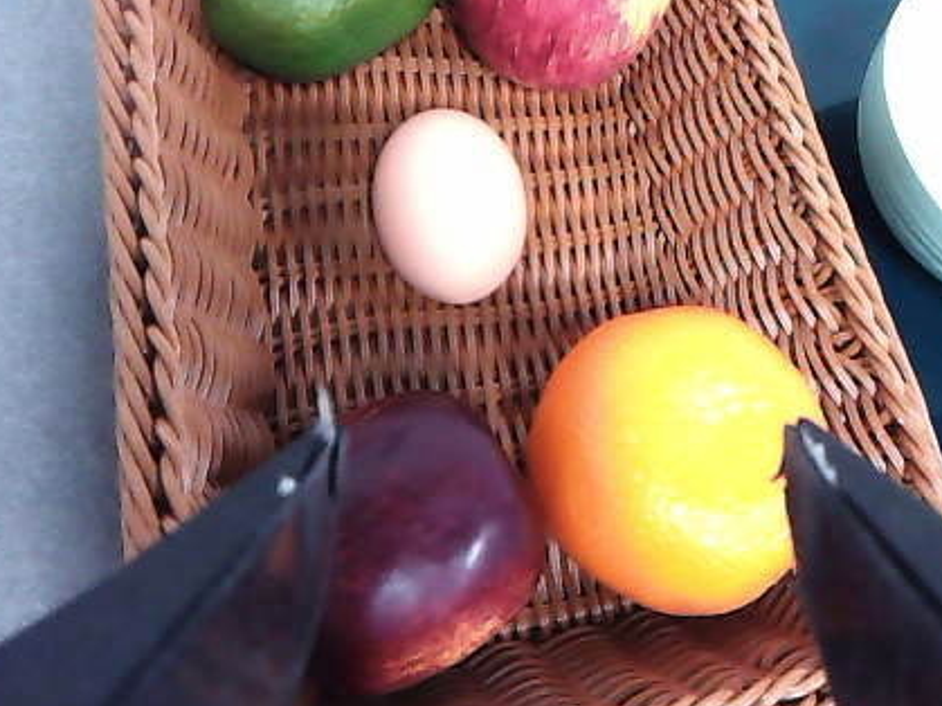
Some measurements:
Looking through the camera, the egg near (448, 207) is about twenty-eight centimetres away.
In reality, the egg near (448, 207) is four centimetres wide.
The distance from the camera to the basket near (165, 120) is twenty-six centimetres.
